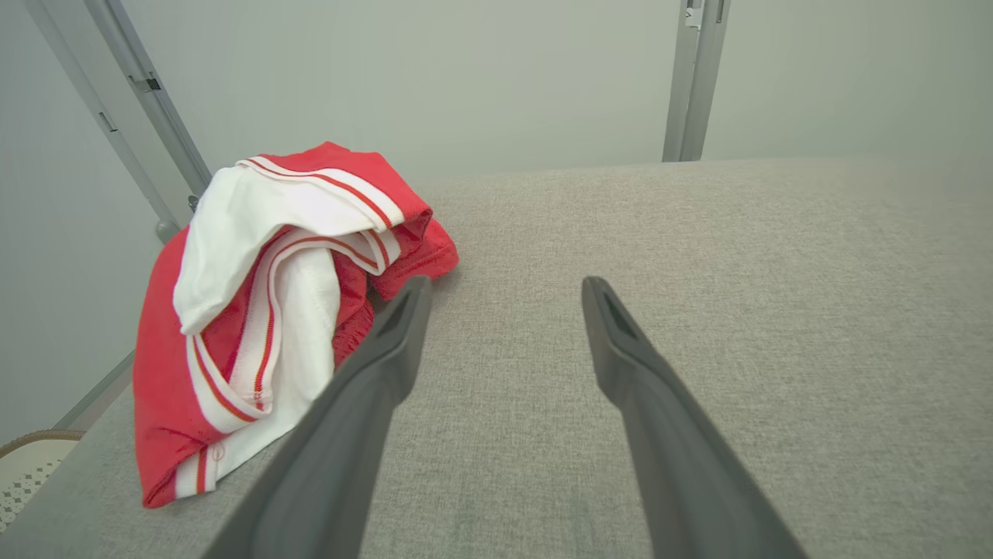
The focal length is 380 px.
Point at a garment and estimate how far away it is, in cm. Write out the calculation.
Pixel: (312, 226)
Edge pixels: (135, 419), (389, 166)
Apparent size = √((389 - 135)² + (419 - 166)²) = 359 px
Real size ≈ 18.9 cm
Depth = focal length · real size / apparent size = 380 · 18.9 / 359 = 20.0 cm
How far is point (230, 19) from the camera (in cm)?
63.8
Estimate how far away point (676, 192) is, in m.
0.343
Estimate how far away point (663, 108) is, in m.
0.658
